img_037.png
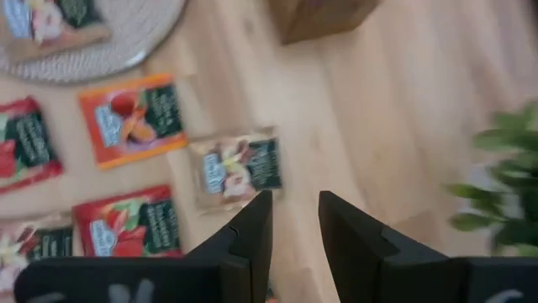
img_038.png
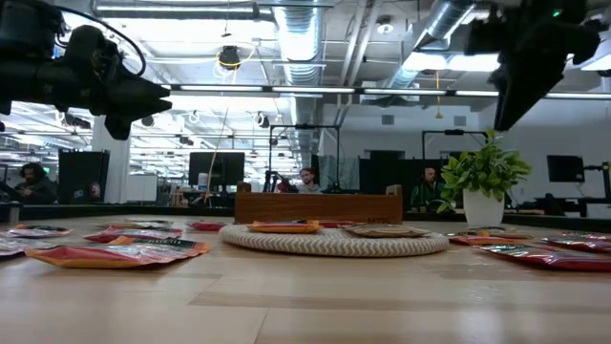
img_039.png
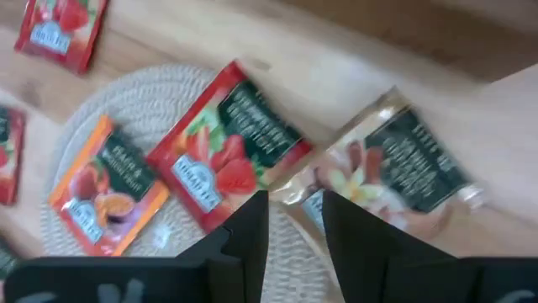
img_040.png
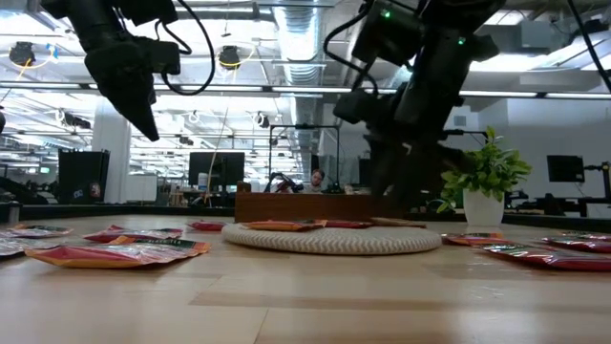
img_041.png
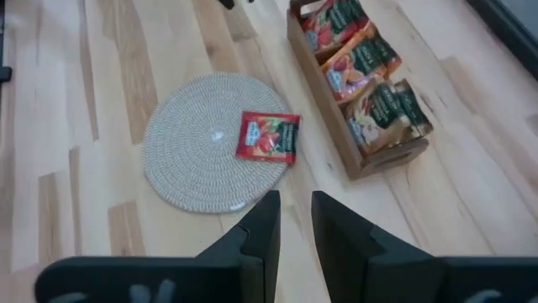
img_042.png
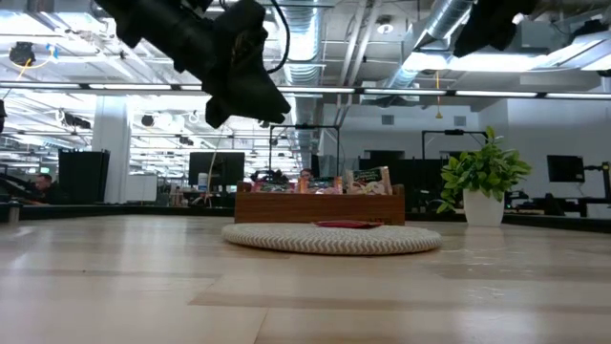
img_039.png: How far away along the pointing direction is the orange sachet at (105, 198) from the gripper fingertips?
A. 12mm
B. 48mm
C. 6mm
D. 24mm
B

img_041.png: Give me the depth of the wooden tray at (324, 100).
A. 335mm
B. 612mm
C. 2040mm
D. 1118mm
A

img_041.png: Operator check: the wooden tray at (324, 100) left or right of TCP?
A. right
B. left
A

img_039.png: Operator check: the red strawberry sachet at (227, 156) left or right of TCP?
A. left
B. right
A

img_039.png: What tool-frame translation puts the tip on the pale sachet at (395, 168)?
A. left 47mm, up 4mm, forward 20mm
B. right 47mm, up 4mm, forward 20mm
B

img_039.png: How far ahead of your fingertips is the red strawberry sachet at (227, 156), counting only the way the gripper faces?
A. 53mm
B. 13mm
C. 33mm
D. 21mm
C

